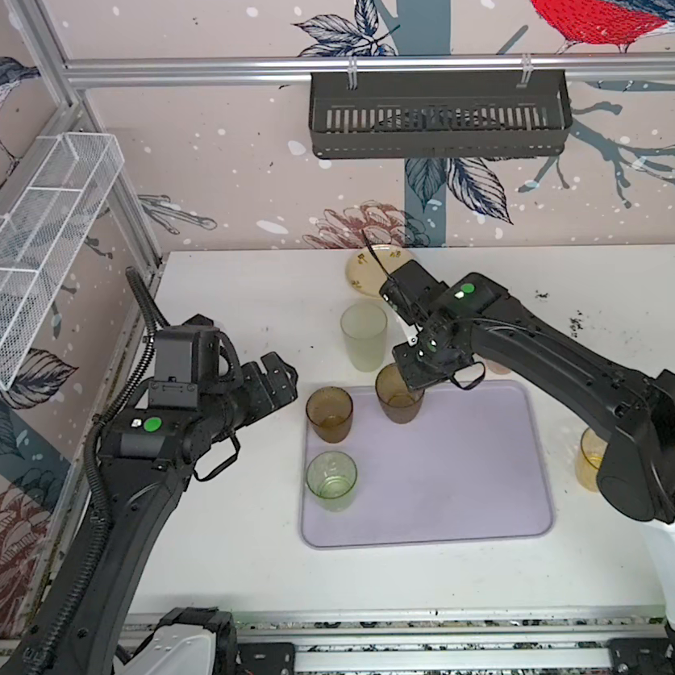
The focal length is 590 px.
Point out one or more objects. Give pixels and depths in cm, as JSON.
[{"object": "small green ribbed cup", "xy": [331, 474], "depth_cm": 90.7}]
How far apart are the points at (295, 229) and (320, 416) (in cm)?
44.3
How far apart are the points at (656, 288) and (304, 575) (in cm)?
84.0
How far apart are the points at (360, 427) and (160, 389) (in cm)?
43.8
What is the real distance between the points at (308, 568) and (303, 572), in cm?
0.8
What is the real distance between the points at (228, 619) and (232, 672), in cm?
6.2
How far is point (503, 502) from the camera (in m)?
0.883
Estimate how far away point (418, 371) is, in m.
0.801
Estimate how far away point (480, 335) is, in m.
0.616
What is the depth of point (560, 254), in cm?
122.3
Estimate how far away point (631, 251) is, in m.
1.241
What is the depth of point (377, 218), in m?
1.213
